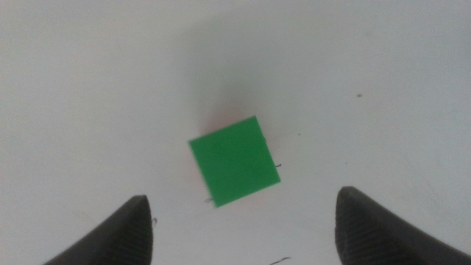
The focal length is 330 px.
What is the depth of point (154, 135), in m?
0.319
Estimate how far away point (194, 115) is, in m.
0.322
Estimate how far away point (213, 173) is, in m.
0.209
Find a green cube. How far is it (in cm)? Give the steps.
Position in the image: (231, 153)
Endpoints: (222, 129), (248, 194)
Apparent size = sqrt((248 - 222)**2 + (194 - 129)**2) = 70 px
True size ~ 4.6 cm
Distance = focal length * true size / apparent size = 330 * 4.6 / 70 = 21.7 cm
